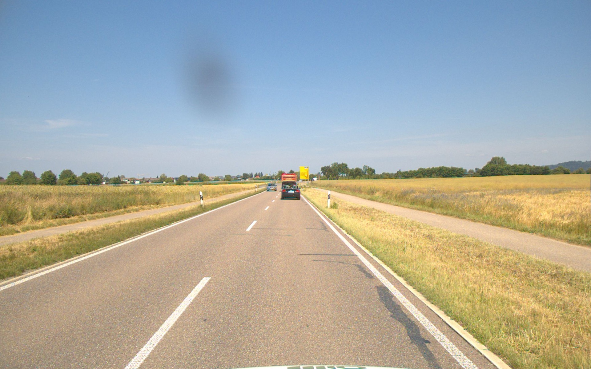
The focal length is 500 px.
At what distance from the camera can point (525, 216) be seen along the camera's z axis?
62.9 ft

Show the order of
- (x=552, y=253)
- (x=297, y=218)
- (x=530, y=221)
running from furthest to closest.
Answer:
(x=297, y=218), (x=530, y=221), (x=552, y=253)

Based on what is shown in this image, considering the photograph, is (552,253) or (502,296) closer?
(502,296)

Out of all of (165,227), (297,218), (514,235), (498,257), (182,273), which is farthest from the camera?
(297,218)

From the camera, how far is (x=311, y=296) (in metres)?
6.76

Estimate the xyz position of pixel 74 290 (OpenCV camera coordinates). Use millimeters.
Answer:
(-3171, 1465, 6981)

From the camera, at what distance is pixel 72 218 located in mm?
24114

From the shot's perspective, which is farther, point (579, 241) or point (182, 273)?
point (579, 241)

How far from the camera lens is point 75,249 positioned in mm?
10905

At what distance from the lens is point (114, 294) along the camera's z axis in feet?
22.3

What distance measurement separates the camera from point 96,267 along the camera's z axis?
8.90 meters

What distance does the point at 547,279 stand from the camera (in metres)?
8.19

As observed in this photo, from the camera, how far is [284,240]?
43.0 feet

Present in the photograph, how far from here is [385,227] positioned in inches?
675

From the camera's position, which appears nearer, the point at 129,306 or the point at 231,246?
the point at 129,306

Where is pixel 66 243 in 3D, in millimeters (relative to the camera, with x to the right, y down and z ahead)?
(-5290, 1331, 11238)

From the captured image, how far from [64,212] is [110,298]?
787 inches

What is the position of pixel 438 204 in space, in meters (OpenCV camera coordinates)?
(8.33, 1.35, 29.99)

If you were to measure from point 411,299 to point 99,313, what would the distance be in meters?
3.94

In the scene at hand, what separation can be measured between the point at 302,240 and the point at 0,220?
1368cm

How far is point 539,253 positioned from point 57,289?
1023 centimetres

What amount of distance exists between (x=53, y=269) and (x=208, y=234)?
597 cm

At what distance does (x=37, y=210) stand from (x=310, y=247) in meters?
15.6
